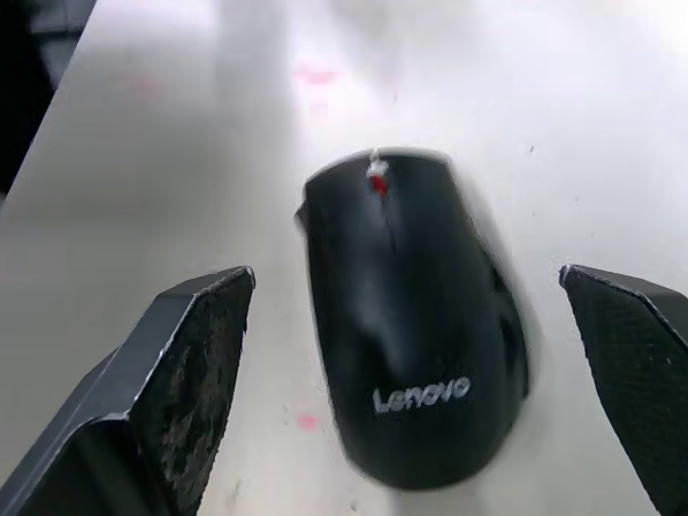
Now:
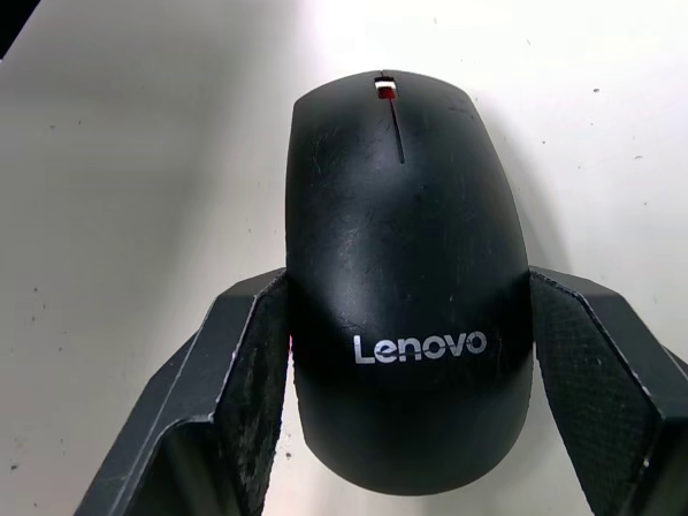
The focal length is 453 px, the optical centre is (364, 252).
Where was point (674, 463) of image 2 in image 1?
on the gripper
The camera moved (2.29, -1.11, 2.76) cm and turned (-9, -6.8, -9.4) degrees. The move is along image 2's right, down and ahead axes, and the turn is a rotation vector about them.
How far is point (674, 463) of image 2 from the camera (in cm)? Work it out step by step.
Same point in image 1: it moves with the camera, so can't triangulate
Estimated depth ≈ 5.6 cm
